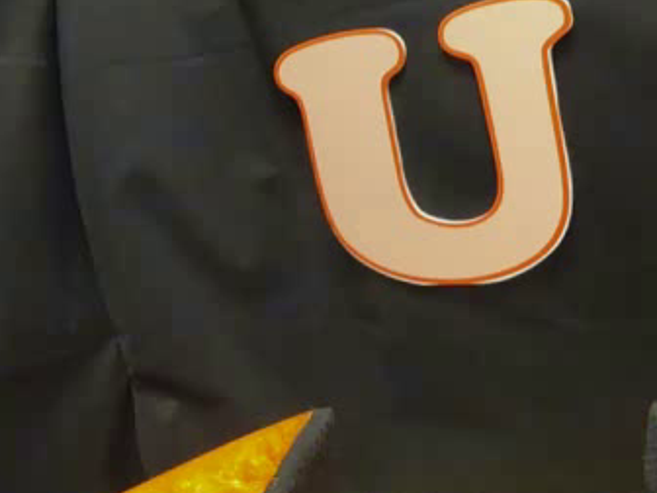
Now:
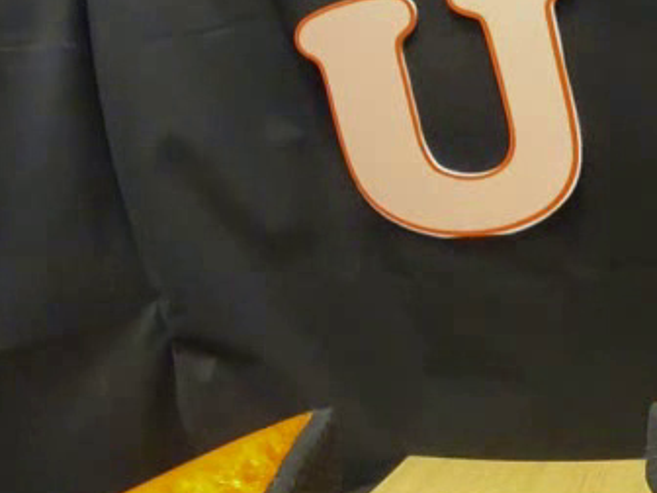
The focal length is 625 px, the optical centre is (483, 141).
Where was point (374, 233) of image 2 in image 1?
[348, 277]
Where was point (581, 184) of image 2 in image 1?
[569, 235]
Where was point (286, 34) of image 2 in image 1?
[265, 66]
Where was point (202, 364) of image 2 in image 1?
[163, 405]
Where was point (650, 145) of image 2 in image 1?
[640, 195]
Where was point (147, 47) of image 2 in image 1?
[119, 70]
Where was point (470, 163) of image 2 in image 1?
[453, 209]
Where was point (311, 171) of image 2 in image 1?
[285, 210]
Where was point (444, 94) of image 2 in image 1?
[430, 137]
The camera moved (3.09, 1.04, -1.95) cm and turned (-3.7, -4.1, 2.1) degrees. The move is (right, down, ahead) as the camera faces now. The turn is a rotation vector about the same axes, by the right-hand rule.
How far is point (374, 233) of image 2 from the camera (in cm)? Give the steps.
Match in image 1: (348, 277)
Lens distortion: too large to triangulate
Depth by eye ≈ 72.5 cm
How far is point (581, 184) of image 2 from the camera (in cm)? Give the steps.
Match in image 1: (569, 235)
Lens distortion: too large to triangulate
Depth by eye ≈ 60.5 cm
